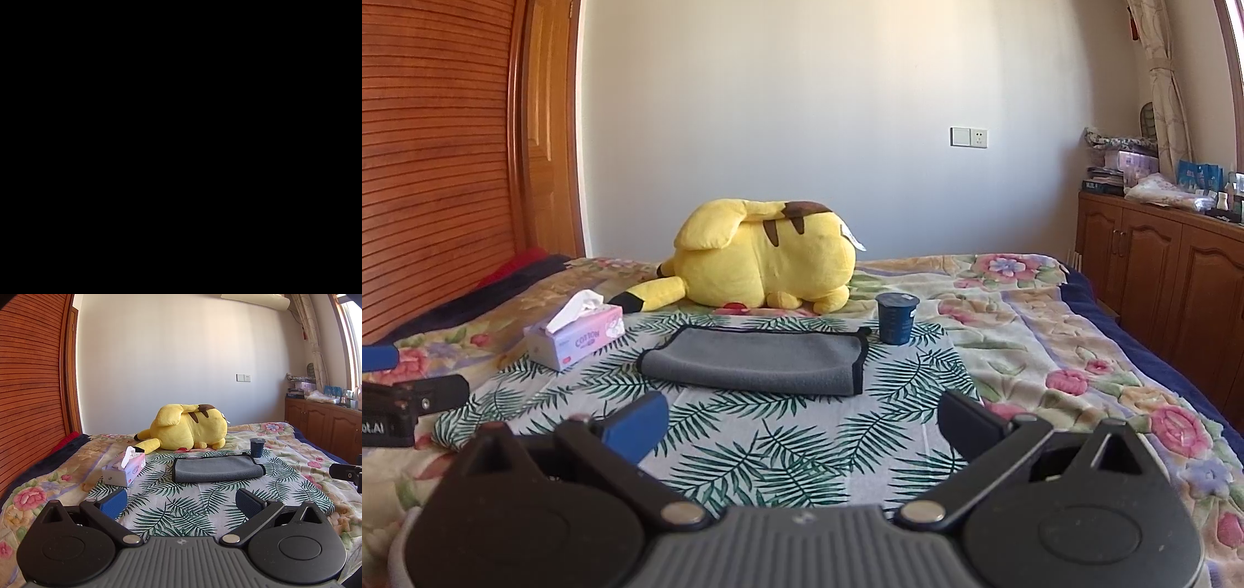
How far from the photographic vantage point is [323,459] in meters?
0.580

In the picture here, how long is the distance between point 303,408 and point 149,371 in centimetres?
167.3

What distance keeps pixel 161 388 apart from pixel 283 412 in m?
1.481

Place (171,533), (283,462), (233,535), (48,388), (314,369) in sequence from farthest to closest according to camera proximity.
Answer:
1. (314,369)
2. (48,388)
3. (283,462)
4. (171,533)
5. (233,535)

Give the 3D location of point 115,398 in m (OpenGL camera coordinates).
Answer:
(-0.724, 0.562, -1.672)

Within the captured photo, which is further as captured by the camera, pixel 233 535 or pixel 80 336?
pixel 80 336

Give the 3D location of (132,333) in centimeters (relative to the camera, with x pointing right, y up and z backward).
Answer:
(-54.3, 125.5, -143.1)

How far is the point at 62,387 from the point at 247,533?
1.033 metres

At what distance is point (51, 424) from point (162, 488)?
2.266 feet

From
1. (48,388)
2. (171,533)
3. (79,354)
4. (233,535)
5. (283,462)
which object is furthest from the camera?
(79,354)

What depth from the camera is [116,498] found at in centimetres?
11.7

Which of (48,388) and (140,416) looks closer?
(48,388)

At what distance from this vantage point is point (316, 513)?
0.221ft

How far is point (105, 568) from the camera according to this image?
0.042 meters

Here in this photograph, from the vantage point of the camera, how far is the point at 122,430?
179.3cm

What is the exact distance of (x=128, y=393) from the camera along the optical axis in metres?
1.660

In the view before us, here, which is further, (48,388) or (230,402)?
(230,402)

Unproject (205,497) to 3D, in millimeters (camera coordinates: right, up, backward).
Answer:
(57, -116, -406)

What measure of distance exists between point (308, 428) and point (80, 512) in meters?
1.865

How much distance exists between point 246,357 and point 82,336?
1925mm

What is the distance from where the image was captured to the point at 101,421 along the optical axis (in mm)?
1744

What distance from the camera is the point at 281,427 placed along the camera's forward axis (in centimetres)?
102.4

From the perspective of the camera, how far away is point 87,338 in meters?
1.393
